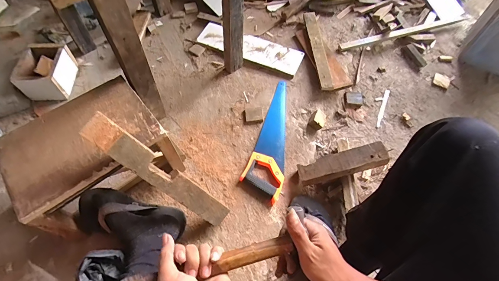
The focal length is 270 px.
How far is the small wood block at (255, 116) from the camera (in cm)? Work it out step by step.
Endpoints: (244, 114), (263, 114)
Real span ≈ 6.0 cm
Apparent span = 263 - 244 = 19 px
Distance = focal length * real span / apparent span = 270 * 6.0 / 19 = 85.3 cm
